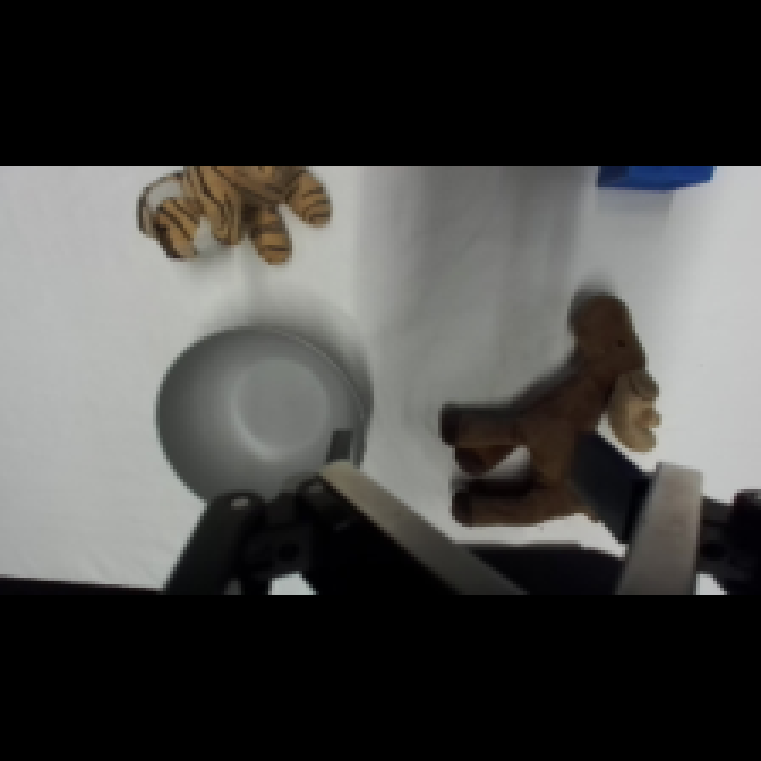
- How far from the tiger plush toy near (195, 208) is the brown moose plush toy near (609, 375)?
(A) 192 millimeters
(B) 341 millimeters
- B
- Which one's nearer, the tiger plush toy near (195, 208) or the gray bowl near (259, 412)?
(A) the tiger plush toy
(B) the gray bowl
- A
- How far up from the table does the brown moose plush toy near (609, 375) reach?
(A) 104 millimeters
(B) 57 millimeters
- B
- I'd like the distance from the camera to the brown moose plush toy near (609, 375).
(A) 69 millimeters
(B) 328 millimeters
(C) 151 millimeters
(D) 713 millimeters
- B
